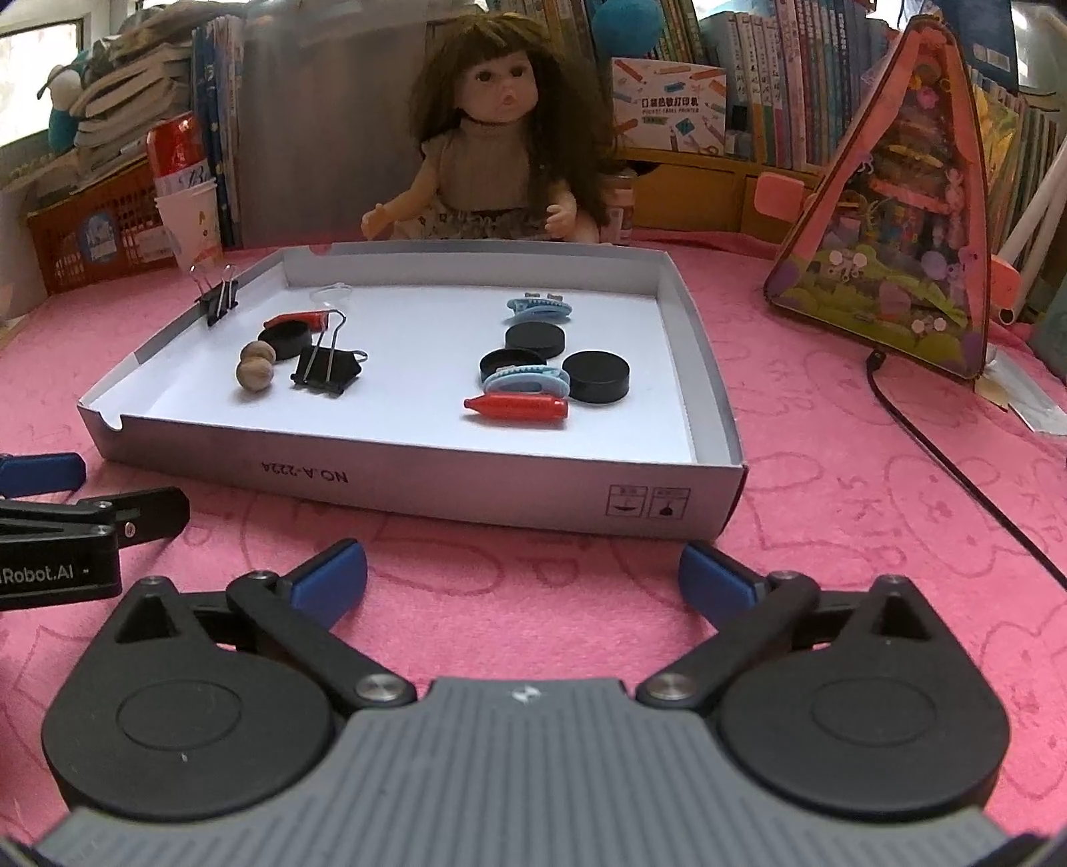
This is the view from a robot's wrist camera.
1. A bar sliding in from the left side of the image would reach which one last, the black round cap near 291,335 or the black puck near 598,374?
The black puck.
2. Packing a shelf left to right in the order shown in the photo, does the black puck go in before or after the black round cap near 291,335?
After.
